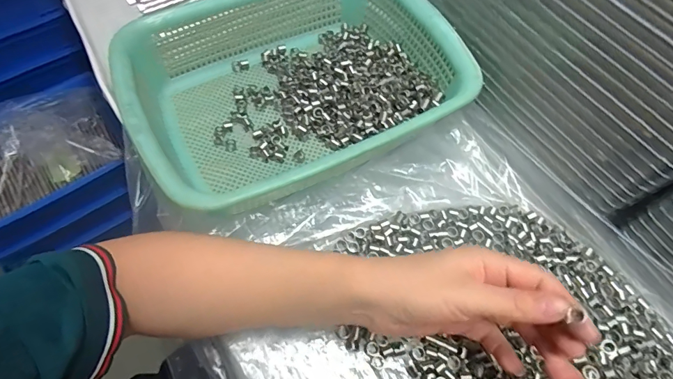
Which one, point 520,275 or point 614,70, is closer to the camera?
point 520,275

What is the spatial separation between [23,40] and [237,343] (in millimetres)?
1029

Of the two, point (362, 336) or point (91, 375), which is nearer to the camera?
point (91, 375)

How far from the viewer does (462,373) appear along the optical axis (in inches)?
12.51

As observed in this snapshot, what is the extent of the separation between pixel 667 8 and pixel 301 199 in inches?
11.39

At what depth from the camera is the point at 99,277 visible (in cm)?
27.9

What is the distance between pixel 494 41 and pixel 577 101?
8.6 centimetres

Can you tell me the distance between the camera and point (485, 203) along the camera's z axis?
1.264 ft

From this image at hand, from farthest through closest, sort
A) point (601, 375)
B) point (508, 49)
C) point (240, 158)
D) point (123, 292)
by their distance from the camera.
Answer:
point (240, 158)
point (508, 49)
point (601, 375)
point (123, 292)

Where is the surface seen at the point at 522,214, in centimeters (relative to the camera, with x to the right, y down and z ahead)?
(16.7, 2.2, 38.2)

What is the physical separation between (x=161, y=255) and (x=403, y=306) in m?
0.178

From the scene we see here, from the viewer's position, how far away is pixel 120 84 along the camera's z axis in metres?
0.332

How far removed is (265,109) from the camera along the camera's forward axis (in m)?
0.418

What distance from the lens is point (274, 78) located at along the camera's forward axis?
43.7 cm

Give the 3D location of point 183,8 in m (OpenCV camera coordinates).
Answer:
(-0.148, -0.175, 0.383)

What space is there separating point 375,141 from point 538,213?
17.4 cm

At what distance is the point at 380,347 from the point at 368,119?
209 millimetres

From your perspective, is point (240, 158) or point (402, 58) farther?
point (402, 58)

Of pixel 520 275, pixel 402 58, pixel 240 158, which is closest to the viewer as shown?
pixel 520 275

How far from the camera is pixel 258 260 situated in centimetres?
29.7

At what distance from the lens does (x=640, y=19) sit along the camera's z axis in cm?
27.2

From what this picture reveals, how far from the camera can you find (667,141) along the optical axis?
0.293 m

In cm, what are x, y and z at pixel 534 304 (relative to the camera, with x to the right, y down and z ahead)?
(11.0, 6.5, 23.8)
